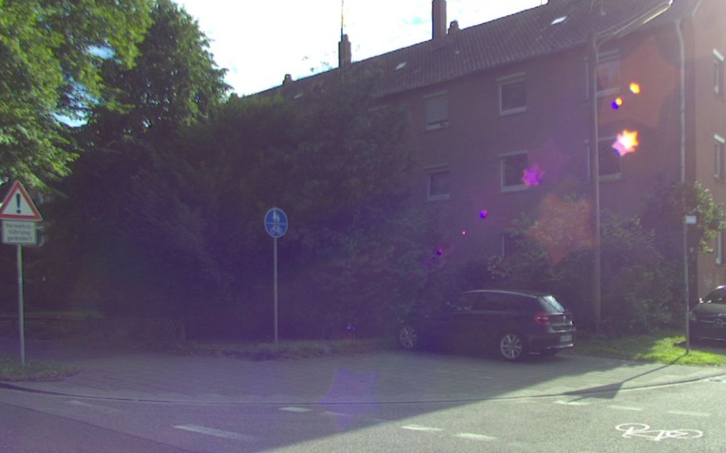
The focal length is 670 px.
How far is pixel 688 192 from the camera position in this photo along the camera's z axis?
61.1ft

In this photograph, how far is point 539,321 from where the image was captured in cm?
1295

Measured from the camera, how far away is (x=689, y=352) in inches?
573

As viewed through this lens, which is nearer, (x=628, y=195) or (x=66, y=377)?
(x=66, y=377)

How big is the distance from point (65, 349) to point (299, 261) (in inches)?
256

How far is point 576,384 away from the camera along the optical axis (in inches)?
418

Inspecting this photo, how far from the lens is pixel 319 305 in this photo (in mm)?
17516

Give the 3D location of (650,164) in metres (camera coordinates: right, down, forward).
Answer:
(9.09, -1.89, 21.20)

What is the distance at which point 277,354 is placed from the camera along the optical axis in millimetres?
13546

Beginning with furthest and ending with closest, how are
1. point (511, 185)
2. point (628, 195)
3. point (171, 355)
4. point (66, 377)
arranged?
point (511, 185), point (628, 195), point (171, 355), point (66, 377)

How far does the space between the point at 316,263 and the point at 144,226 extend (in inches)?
188

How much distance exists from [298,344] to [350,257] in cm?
261

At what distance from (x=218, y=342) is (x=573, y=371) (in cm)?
906

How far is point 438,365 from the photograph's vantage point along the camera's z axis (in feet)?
42.1

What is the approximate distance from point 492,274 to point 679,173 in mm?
6566

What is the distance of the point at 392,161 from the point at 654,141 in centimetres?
933

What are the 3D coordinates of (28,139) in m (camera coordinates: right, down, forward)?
(-9.09, -2.29, 18.86)

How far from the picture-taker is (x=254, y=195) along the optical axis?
1788cm

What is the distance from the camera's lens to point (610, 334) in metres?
15.9

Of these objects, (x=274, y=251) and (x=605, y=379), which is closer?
(x=605, y=379)

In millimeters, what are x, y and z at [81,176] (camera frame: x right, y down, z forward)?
(-10454, -1746, 25566)

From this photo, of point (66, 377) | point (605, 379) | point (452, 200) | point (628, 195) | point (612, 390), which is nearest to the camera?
point (612, 390)

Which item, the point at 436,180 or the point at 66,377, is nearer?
the point at 66,377
